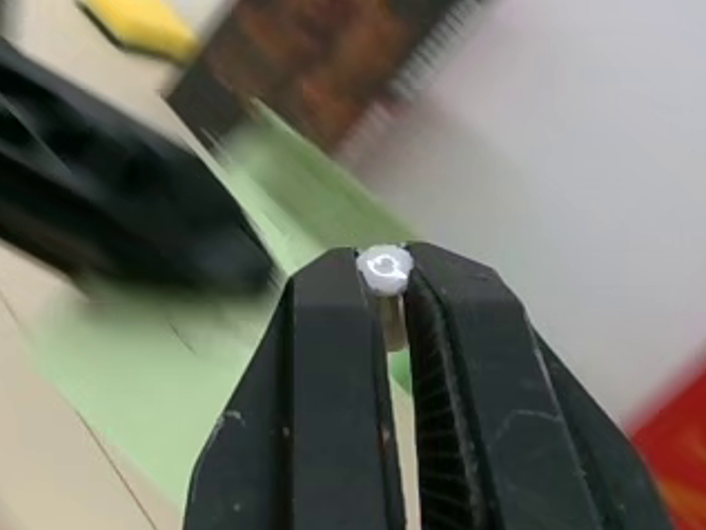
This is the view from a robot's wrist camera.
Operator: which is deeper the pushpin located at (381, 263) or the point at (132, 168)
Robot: the point at (132, 168)
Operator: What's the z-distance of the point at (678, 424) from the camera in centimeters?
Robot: about 53.8 centimetres
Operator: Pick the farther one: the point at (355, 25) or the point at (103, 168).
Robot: the point at (355, 25)
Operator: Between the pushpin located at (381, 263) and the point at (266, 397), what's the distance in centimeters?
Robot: about 2.7 centimetres
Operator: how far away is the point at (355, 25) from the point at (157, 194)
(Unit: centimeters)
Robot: about 55.5 centimetres
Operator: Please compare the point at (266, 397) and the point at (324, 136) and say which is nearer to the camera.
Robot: the point at (266, 397)
